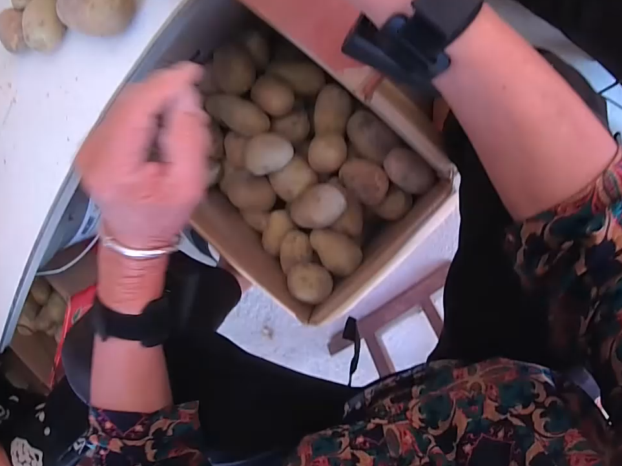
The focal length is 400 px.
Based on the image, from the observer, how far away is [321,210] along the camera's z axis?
1.648 feet

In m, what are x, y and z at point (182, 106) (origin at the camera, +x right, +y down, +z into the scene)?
(-0.075, -0.071, 0.211)

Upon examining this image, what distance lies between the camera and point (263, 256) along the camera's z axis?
568 millimetres

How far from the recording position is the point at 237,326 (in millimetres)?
808

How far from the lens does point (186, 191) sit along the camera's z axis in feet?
0.74

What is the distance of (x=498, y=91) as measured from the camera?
16.0cm

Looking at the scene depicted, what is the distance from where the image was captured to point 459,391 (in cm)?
24.6

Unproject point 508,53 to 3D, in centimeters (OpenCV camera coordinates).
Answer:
(9.1, -8.2, 15.3)

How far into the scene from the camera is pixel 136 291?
255mm

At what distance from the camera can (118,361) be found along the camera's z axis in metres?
0.25

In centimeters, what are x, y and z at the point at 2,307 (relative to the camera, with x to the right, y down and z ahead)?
(-43.0, 11.3, 42.1)

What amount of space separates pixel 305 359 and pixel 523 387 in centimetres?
62.4

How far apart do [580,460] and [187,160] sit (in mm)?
276

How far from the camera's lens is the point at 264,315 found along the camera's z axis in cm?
80.3

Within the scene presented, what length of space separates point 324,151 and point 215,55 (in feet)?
0.68
